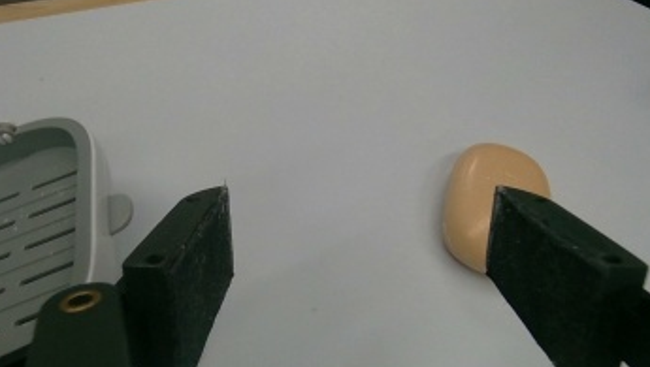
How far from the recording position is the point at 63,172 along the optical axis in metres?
0.180

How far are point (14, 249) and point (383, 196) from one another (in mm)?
181

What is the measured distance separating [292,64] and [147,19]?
0.450ft

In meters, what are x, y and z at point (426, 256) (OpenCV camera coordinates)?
(0.054, 0.039, 0.218)

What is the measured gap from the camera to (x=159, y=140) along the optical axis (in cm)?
25.4

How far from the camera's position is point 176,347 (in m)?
0.068

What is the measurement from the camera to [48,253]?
0.155 m

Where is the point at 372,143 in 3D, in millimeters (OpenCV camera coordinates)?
(31, -26, 272)

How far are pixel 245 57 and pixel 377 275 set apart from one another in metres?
0.208

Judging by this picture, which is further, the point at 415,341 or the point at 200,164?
the point at 200,164

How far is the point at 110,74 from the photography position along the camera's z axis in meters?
0.292

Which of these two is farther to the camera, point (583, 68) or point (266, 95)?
point (583, 68)

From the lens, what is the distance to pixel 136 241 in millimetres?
205

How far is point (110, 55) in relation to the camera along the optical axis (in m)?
0.307

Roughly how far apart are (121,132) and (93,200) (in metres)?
0.117

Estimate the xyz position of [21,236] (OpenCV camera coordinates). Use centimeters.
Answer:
(-12.4, 2.2, 16.3)

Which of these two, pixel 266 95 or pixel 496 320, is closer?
pixel 496 320

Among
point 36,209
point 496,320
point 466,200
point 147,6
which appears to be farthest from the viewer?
point 147,6

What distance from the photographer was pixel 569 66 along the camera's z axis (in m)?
0.368

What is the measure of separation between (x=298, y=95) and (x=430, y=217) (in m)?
0.132

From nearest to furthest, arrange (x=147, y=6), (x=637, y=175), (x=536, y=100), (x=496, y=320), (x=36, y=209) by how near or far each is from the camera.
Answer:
(x=36, y=209) → (x=496, y=320) → (x=637, y=175) → (x=536, y=100) → (x=147, y=6)

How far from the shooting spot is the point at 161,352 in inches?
2.69

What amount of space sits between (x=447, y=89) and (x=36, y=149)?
0.276 m
